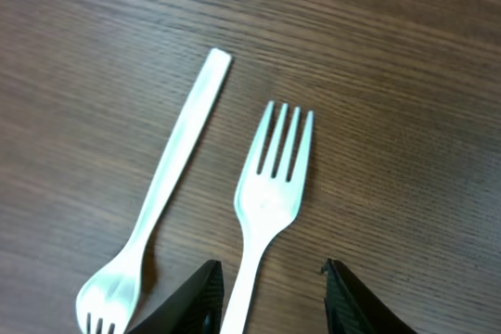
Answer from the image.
I want to know the distance between the gripper fingertips and the narrow handle near x=195, y=112. (in inches) Digits only.
3.1
